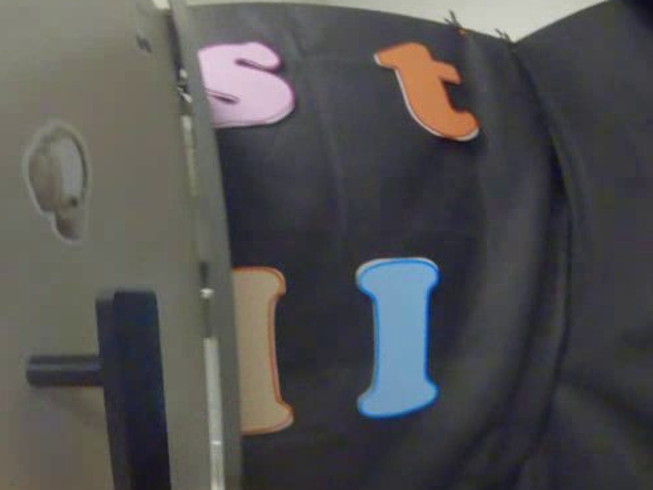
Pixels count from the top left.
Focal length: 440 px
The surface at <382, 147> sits 76cm from the camera.
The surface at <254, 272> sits 66cm from the camera.
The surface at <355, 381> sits 68cm from the camera.
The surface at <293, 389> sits 65cm from the camera.
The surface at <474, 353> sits 73cm from the camera.
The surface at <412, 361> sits 70cm from the camera.
